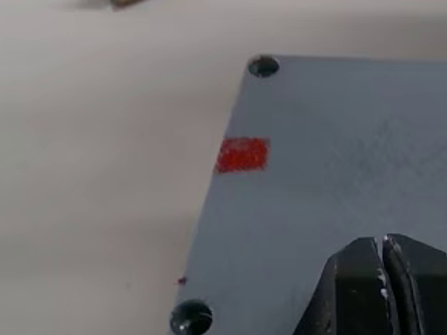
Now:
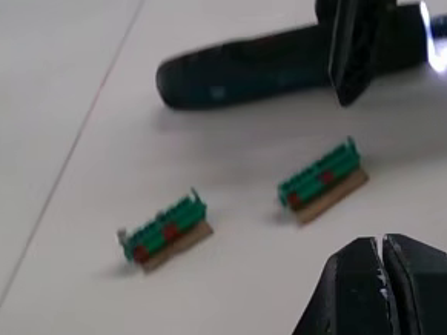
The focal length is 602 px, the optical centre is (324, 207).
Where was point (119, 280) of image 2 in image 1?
[80, 13]
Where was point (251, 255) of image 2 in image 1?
[247, 7]
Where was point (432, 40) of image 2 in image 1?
out of view
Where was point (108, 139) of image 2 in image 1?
out of view
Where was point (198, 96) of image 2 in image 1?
out of view
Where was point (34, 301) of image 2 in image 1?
out of view
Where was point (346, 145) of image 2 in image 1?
out of view
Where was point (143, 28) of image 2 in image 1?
out of view
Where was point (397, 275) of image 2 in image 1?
on the gripper
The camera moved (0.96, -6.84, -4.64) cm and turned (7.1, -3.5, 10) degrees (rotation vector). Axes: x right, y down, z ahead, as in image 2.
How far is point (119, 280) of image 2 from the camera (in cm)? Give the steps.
Match in image 1: (80, 13)
Lens distortion: small
With the camera's turn undone = (80, 13) rotated by (-7.1, 3.5, -10) degrees = (106, 135)
Parallax in y = 135 - 280 = -145 px
Pixels from centre = 135 - 207 = -72 px
Depth = (focal length * move down - pixels from centre * move ahead) / parallax = (602 * (-6.84) - (-72) * (-4.64)) / (-145) = (-4117.68 - 334.08) / (-145) = -4451.76 / (-145) = 30.7 cm
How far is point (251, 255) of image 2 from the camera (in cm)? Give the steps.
Match in image 1: (247, 7)
Lens distortion: small
With the camera's turn undone = (247, 7) rotated by (-7.1, 3.5, -10) degrees = (260, 100)
Parallax in y = 100 - 255 = -155 px
Pixels from centre = 100 - 207 = -107 px
Depth = (focal length * move down - pixels from centre * move ahead) / parallax = (602 * (-6.84) - (-107) * (-4.64)) / (-155) = (-4117.68 - 496.48) / (-155) = -4614.16 / (-155) = 29.8 cm
